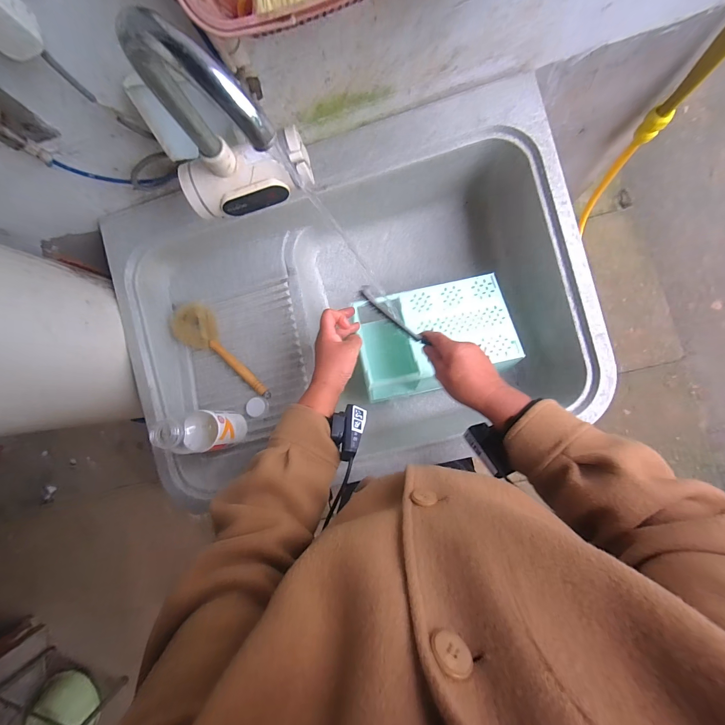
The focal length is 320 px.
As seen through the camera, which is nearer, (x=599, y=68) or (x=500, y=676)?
(x=500, y=676)

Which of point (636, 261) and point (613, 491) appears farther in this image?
point (636, 261)

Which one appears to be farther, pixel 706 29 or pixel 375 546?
pixel 706 29

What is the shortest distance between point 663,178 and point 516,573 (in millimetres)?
1887

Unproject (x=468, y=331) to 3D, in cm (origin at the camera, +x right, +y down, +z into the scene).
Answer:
(19.4, -5.8, 58.7)

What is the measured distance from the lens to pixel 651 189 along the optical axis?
1.376m

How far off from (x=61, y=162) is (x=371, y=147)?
46.9 centimetres

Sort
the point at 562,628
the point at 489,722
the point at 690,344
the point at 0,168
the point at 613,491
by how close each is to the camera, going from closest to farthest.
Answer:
the point at 489,722 < the point at 562,628 < the point at 613,491 < the point at 0,168 < the point at 690,344

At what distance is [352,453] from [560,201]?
0.506 metres

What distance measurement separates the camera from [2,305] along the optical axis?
449mm

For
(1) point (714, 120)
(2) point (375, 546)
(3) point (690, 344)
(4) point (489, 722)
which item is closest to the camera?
(4) point (489, 722)

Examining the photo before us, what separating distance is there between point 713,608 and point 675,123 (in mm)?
1883

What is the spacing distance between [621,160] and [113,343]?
123.4cm

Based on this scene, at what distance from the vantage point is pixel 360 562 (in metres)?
0.223

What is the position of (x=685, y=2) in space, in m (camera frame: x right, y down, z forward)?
(0.482, -0.537, 0.479)

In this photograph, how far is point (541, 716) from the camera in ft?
0.446

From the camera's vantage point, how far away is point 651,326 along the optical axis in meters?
1.279

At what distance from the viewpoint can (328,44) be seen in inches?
16.38

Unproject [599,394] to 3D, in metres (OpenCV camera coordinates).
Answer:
(0.378, 0.052, 0.512)

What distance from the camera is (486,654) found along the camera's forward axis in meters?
0.164

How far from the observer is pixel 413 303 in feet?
2.001

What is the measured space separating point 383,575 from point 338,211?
65.2cm

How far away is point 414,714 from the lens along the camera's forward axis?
0.472 ft
